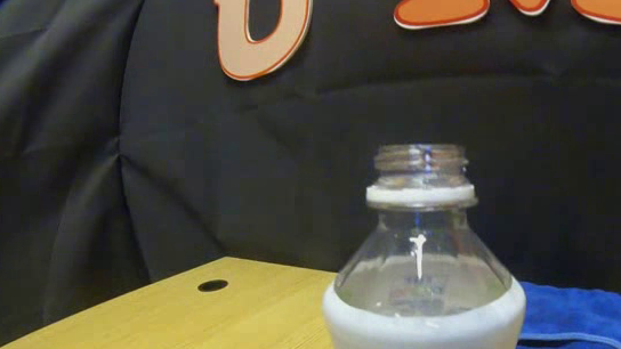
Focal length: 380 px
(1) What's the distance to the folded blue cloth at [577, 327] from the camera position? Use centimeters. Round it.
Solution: 21 cm.
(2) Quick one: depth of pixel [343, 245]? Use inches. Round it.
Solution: 20 in.
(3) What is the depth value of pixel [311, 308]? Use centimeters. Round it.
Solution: 40 cm.
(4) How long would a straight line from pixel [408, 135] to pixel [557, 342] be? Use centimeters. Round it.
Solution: 29 cm.
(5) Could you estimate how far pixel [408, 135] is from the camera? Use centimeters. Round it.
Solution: 40 cm.
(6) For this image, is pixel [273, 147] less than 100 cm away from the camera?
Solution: Yes.
